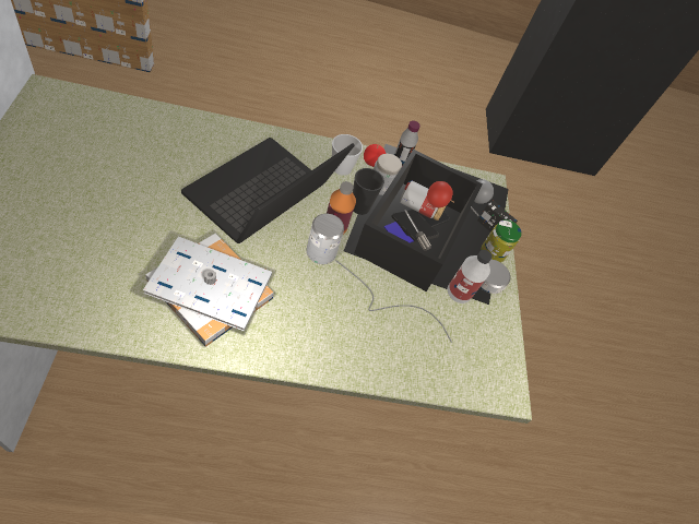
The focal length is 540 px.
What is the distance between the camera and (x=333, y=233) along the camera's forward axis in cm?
122.1

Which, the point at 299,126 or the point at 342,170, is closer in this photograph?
the point at 342,170

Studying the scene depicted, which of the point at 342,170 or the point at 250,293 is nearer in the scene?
the point at 250,293

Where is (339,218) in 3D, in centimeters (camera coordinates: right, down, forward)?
(-2.4, -10.0, 124.7)

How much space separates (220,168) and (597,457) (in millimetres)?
1846

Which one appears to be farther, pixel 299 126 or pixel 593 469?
pixel 299 126

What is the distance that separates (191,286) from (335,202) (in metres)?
0.376

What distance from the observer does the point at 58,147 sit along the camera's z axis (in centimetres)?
134.0

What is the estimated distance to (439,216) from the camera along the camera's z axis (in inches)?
54.38

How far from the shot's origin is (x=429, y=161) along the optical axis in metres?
1.399

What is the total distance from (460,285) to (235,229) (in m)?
0.547

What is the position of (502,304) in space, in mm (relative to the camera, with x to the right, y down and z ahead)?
(380, 103, 1341)

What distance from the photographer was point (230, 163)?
1406 millimetres

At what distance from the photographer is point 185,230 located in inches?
50.32

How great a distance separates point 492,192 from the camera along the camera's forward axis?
1.474 metres

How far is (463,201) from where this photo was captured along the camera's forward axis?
1.443 m

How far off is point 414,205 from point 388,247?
0.187 meters
